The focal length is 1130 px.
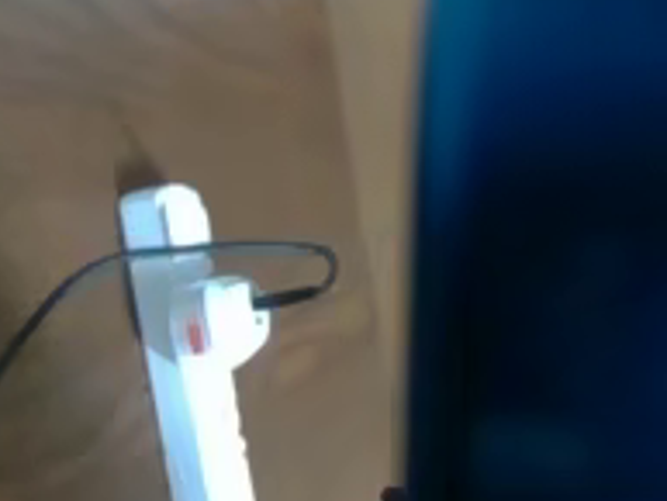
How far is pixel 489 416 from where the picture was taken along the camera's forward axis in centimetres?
5.1

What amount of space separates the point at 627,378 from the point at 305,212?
896mm

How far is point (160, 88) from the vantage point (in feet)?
2.404

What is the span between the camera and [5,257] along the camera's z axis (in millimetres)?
558

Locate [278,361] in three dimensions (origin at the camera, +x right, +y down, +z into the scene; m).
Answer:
(-0.037, 0.080, 0.839)

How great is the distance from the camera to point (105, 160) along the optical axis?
65.5cm

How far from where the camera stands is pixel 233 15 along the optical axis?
86.0 cm

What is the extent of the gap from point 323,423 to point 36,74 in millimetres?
399

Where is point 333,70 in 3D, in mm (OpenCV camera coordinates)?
(3, -169, 1062)

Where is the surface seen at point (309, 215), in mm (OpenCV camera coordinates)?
(-17, -29, 943)

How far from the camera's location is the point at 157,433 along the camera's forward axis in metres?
0.661

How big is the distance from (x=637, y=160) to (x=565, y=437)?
1.3cm

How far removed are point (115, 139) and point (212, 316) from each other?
0.122 meters

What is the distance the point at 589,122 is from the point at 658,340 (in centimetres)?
1.0

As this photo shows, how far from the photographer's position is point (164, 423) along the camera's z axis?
2.174ft

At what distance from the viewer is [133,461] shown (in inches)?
24.95

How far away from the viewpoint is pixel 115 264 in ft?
2.132
